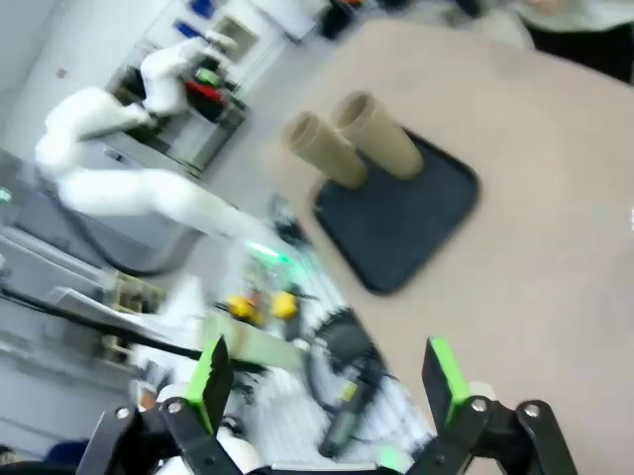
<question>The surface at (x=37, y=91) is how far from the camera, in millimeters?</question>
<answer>~2899 mm.</answer>
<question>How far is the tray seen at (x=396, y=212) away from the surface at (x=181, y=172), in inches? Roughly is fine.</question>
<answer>~153 in.</answer>
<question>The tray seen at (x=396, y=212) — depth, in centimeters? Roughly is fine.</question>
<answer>~62 cm.</answer>
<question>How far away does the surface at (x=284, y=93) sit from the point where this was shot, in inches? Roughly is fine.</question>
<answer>~133 in.</answer>
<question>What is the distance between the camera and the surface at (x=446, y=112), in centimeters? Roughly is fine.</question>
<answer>~62 cm.</answer>
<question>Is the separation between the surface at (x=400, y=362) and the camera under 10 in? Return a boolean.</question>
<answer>False</answer>
